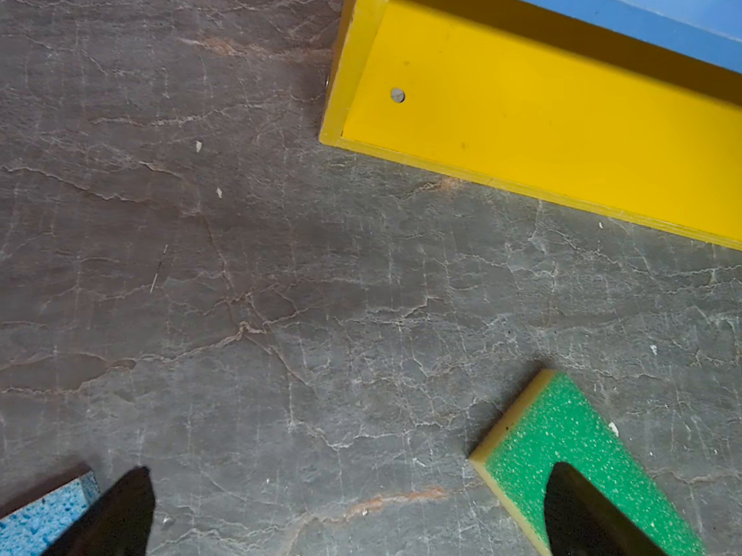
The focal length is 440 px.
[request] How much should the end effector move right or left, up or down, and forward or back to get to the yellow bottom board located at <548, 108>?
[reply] Right 5.3 in, up 1.0 in and forward 9.4 in
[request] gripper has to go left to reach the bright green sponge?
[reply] No
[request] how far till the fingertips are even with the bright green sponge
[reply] 4.1 in
